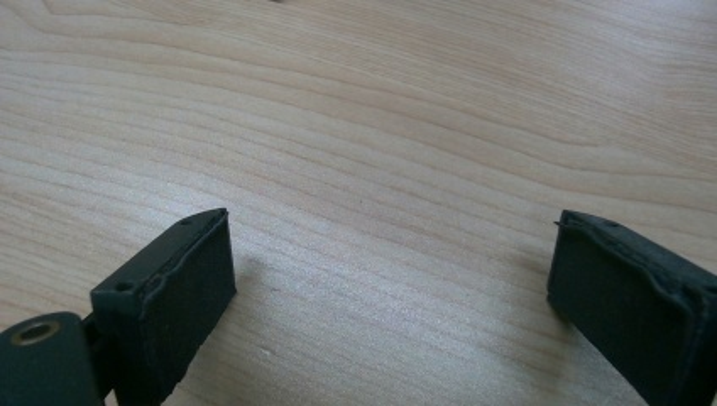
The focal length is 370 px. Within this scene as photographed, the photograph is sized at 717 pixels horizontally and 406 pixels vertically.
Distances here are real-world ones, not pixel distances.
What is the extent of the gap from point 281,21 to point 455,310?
5.08 inches

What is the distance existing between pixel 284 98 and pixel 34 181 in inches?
3.30

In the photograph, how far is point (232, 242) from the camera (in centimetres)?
10.6

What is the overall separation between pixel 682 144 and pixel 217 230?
0.145m

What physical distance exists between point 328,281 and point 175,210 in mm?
52

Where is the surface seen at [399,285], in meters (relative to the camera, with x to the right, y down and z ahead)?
(0.011, 0.022, 0.100)

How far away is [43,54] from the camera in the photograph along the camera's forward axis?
0.143 m

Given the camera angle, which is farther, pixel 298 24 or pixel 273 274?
pixel 298 24

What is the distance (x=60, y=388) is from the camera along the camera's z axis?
0.147 ft

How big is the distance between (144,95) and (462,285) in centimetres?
12.6

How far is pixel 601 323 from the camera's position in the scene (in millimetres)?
72

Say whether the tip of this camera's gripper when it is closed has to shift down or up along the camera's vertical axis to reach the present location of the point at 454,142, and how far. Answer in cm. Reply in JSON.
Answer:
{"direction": "up", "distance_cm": 2.6}

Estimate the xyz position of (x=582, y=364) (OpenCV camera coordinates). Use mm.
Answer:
(56, 40, 91)

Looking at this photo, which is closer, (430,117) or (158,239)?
(158,239)

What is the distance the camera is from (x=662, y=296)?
58 mm

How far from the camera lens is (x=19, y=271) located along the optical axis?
0.103 meters

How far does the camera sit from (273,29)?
0.148 metres

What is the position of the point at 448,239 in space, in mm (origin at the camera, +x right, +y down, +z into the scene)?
(26, 11, 106)

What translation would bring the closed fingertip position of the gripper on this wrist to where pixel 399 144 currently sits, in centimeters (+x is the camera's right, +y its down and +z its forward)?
(0.5, -2.6, 0.9)

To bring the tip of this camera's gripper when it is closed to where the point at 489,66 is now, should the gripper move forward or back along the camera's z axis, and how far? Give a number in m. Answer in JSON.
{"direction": "forward", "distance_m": 0.024}

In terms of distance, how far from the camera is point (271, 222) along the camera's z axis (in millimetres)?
109

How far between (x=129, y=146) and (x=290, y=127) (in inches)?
2.12

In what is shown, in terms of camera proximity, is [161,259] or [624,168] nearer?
[161,259]

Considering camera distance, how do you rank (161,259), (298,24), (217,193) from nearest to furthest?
(161,259)
(217,193)
(298,24)

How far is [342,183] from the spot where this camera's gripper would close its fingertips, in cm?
1.9

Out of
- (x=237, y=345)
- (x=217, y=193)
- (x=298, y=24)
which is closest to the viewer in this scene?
(x=237, y=345)

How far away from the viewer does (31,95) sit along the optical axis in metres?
0.133
